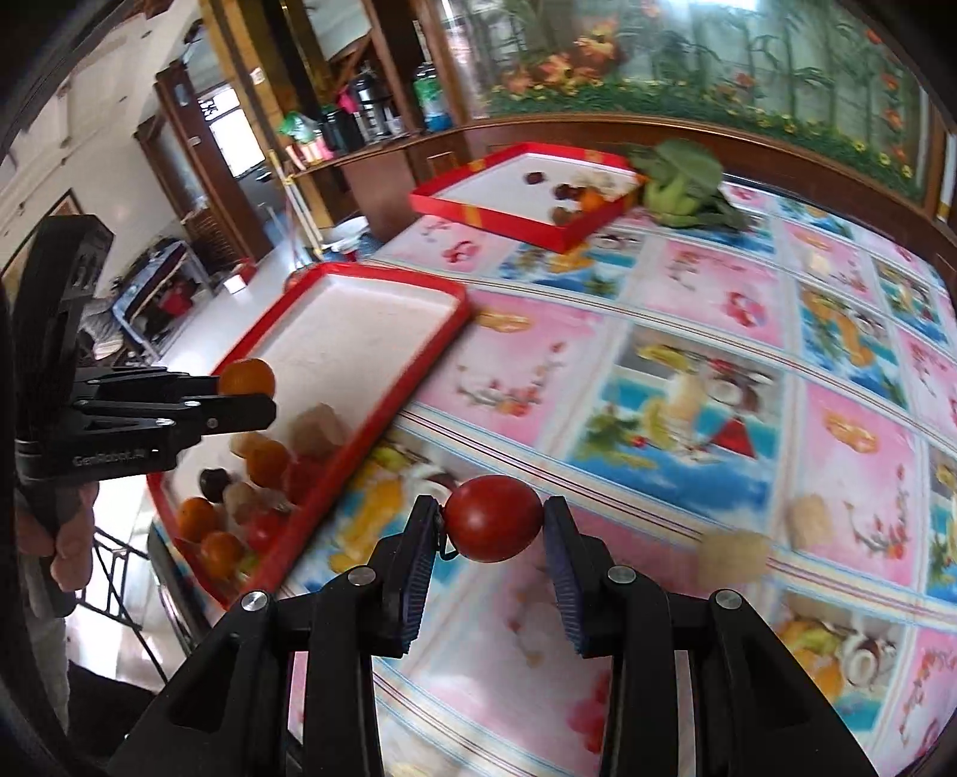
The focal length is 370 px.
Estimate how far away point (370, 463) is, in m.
0.236
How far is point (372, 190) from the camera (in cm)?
136.8
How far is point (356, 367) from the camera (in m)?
0.286
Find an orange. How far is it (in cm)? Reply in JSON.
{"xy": [250, 376], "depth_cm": 16.1}
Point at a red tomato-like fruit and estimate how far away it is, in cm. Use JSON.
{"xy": [493, 516], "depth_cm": 10.8}
